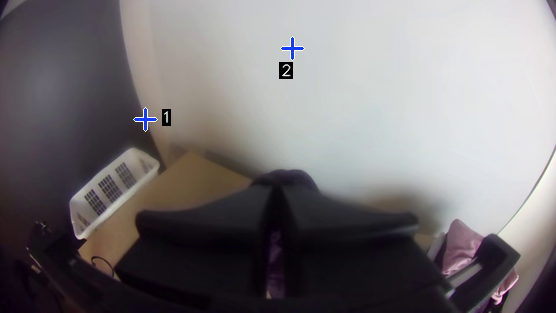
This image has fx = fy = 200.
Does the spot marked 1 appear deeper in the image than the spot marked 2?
yes
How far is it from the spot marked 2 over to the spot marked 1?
1528 mm
